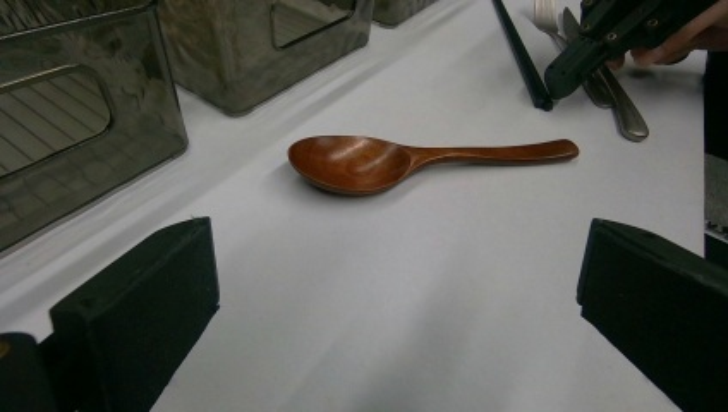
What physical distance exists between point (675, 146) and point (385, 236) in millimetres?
238

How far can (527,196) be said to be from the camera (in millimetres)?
215

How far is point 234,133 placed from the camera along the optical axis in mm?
220

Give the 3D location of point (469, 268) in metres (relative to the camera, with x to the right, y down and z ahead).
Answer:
(0.050, 0.030, 0.178)

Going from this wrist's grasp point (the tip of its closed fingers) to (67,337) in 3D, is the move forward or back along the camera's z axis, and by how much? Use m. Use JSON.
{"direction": "back", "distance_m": 0.060}

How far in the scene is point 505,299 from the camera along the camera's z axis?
6.69 inches

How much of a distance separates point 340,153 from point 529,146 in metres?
0.121

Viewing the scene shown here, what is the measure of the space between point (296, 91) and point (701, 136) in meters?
0.304

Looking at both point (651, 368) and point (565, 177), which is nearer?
point (651, 368)

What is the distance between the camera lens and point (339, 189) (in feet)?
0.628

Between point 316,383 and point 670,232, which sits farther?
point 670,232

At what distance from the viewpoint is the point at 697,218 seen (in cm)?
22.0

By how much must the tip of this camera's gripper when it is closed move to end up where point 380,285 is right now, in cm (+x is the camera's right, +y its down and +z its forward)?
(-0.2, 2.8, 5.3)

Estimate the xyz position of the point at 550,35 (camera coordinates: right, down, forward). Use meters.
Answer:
(0.185, -0.171, 0.369)

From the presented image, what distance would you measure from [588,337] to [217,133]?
0.217 metres

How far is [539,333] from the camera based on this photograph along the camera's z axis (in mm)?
161

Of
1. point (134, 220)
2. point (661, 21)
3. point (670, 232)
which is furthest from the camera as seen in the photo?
point (661, 21)

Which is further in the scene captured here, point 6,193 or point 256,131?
point 256,131

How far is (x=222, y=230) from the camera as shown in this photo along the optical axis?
0.575ft

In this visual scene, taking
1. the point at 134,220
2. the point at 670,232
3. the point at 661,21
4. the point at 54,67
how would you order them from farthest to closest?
the point at 661,21
the point at 670,232
the point at 134,220
the point at 54,67

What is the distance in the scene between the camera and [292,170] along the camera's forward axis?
20.6 cm

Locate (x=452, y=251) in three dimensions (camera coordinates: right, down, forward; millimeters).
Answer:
(43, 22, 184)

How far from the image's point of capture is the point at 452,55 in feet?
1.037

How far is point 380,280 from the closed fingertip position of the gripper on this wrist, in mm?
61

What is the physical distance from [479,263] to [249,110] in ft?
0.537

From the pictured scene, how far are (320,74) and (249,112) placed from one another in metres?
0.066

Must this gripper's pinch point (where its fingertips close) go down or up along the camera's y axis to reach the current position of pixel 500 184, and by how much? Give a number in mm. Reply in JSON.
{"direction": "up", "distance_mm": 20}
